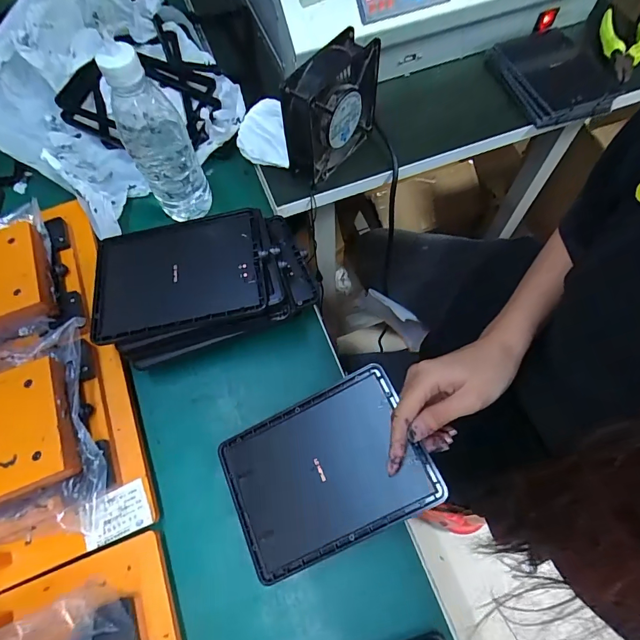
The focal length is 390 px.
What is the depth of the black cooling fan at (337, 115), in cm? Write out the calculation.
Endpoints: (284, 135), (381, 45)
Physical span ≈ 14.6 cm
Apparent span = sqrt((381 - 284)^2 + (135 - 45)^2) = 132 px
Distance = focal length * physical span / apparent span = 390 * 14.6 / 132 = 43.1 cm
